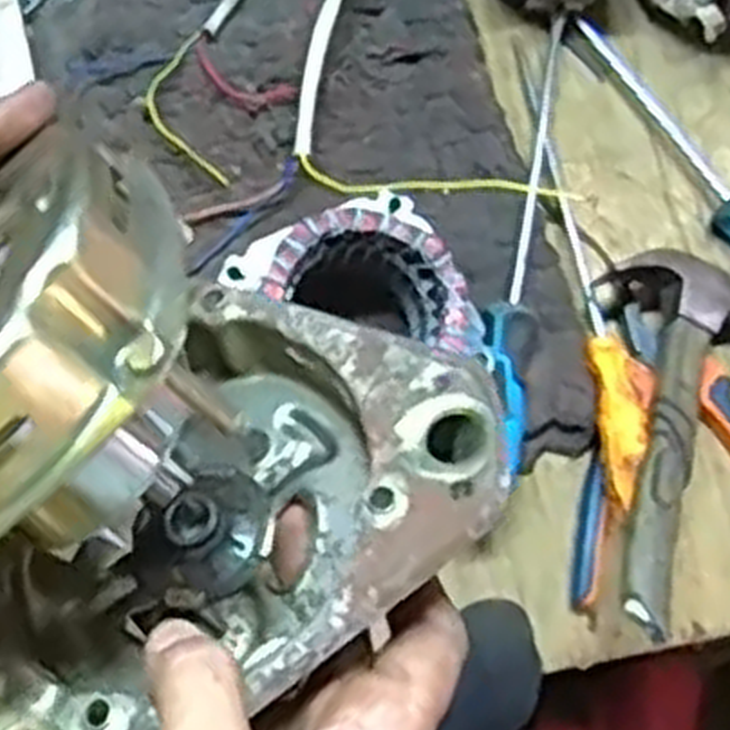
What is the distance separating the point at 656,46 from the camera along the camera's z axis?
734mm

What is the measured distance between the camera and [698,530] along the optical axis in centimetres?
66.3

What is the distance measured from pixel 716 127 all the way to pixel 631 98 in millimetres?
51

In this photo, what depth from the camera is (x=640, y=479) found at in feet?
1.998

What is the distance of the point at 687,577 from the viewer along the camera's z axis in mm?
652

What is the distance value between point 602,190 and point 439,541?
17.31 inches

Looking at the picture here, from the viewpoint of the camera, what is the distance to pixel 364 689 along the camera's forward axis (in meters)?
0.305

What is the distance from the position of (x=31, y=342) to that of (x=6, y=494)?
0.032m

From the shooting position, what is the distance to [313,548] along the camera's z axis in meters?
0.347

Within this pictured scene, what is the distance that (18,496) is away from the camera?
0.822 ft

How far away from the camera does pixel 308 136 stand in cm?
64.1

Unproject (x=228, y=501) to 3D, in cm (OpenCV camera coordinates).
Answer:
(-4.1, 3.9, 36.0)

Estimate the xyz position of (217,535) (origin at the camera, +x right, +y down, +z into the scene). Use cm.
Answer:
(-4.2, 4.8, 35.1)

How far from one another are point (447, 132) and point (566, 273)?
100 millimetres

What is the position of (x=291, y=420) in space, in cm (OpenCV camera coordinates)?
(-2.3, 1.6, 37.3)

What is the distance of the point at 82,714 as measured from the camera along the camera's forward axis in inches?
12.01
